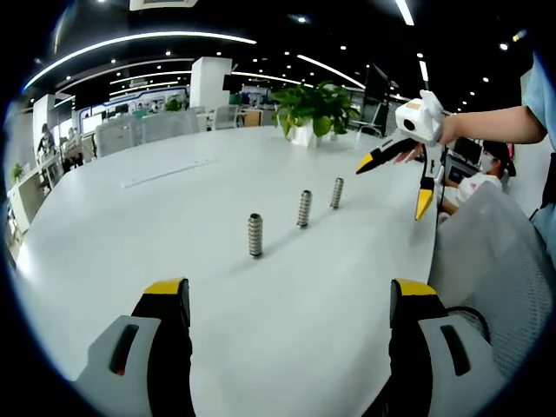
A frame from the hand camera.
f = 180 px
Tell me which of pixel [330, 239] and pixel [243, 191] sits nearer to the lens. Pixel [330, 239]
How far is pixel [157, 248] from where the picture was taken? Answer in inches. 7.8 inches
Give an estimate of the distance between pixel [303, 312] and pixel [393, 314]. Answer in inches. 4.0 inches
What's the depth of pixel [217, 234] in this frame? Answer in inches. 9.6 inches
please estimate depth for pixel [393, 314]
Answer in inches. 2.9 inches
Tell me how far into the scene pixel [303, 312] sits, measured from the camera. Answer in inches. 6.1 inches
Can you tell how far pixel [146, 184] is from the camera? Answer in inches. 14.0 inches
